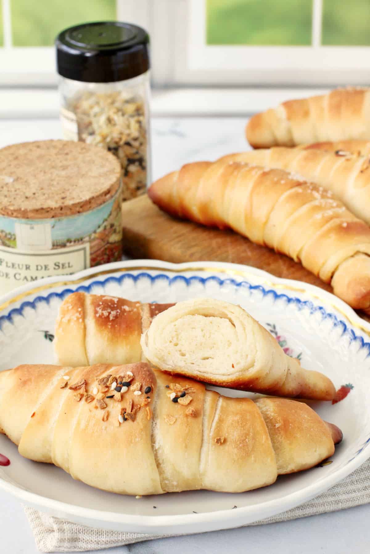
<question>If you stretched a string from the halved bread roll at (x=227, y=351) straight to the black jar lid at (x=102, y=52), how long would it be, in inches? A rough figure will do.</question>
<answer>8 inches</answer>
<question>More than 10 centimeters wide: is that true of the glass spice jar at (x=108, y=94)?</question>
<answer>no</answer>
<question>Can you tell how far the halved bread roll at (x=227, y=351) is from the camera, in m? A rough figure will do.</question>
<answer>0.44 meters</answer>
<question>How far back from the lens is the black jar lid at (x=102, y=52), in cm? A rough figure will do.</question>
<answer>57 centimeters</answer>
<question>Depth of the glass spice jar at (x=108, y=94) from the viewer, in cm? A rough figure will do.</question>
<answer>60 centimeters</answer>
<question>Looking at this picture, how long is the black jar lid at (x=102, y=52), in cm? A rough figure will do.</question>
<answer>5 centimeters</answer>
